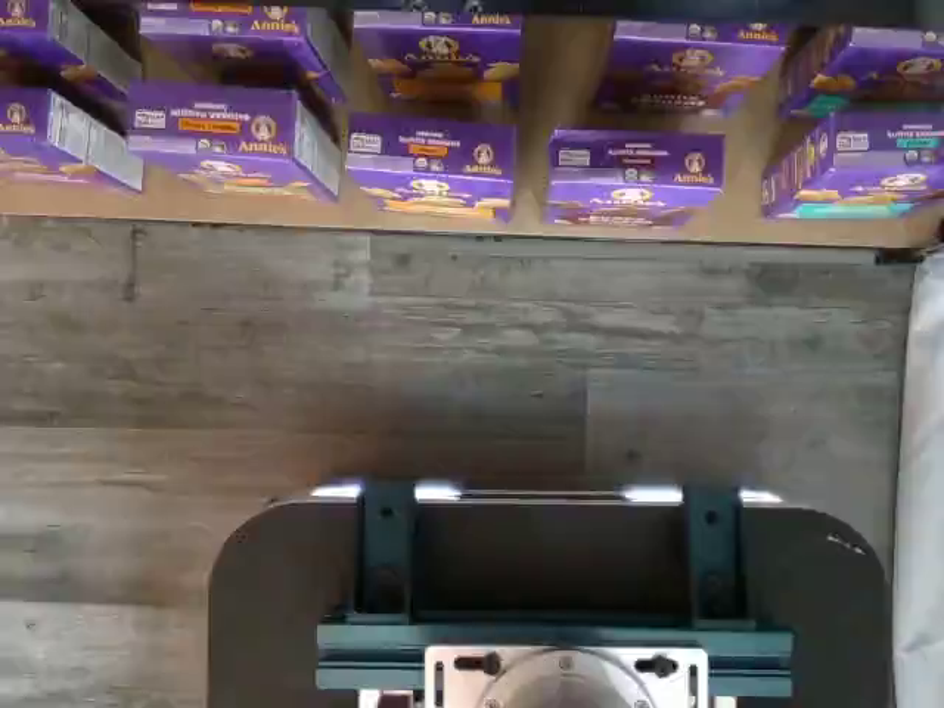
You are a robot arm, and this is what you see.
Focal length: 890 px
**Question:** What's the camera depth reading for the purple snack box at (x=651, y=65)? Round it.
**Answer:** 78 centimetres

